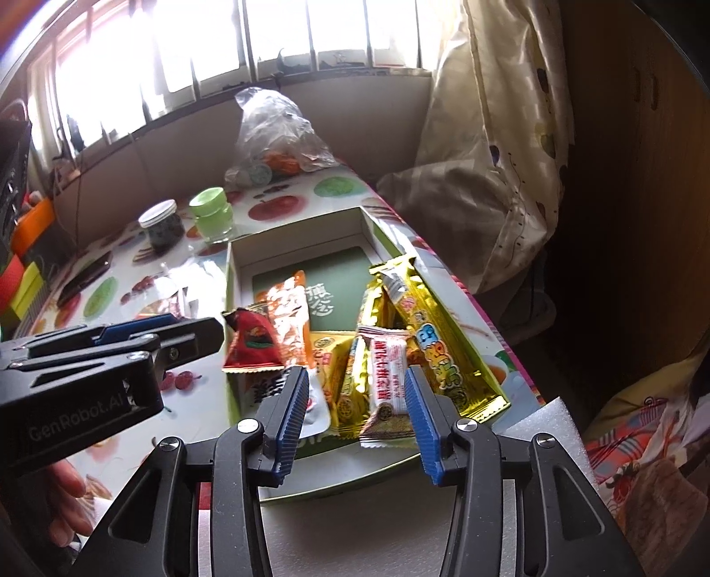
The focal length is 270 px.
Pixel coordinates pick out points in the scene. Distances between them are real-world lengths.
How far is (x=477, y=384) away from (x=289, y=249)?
0.230m

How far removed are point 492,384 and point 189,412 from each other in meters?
0.209

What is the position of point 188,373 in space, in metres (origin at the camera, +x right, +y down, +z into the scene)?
(-0.139, 0.060, 0.193)

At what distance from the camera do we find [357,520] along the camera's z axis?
11.2cm

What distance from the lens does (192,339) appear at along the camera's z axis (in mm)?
105

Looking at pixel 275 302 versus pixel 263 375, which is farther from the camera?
pixel 275 302

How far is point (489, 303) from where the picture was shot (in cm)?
55.7

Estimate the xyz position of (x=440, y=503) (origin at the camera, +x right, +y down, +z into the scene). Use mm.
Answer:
(47, 109, 113)

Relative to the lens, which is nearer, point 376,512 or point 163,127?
point 376,512

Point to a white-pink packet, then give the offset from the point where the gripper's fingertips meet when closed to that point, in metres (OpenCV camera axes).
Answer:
(386,377), offset (0.016, 0.003, 0.008)

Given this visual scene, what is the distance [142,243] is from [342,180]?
1.290 feet

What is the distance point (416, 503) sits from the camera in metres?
0.116

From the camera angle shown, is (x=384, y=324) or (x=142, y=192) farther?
(x=142, y=192)

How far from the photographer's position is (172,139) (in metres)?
0.450

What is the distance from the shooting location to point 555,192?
0.413m

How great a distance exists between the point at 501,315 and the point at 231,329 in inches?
23.11

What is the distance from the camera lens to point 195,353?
0.108 m

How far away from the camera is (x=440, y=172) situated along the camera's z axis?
0.522 m
